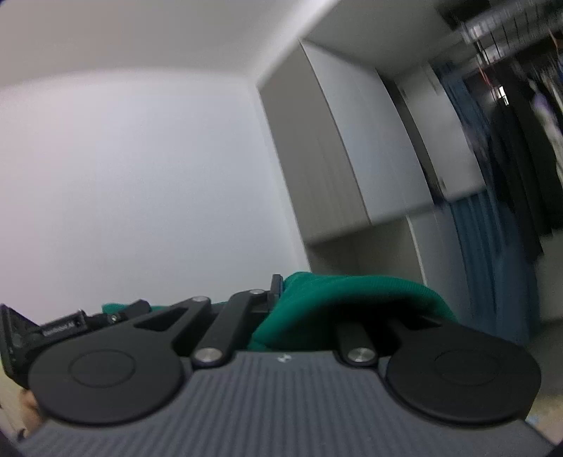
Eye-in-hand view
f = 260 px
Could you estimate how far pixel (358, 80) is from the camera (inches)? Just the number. 58.2
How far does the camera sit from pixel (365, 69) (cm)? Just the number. 161.4
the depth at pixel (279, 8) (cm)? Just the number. 111.7
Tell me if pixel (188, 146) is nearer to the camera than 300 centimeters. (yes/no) yes
